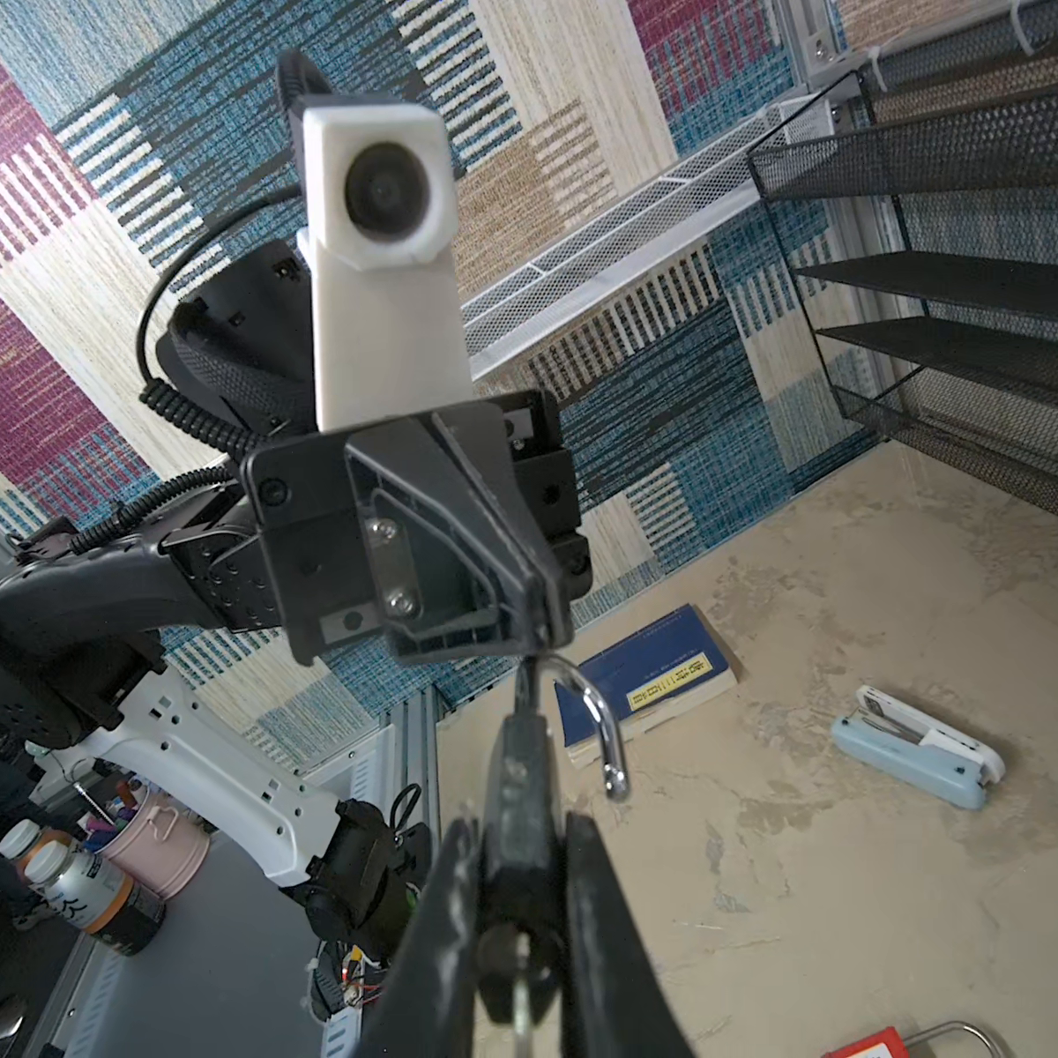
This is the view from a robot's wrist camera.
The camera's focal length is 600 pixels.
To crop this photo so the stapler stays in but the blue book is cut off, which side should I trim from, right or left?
left
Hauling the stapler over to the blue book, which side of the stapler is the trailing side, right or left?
right
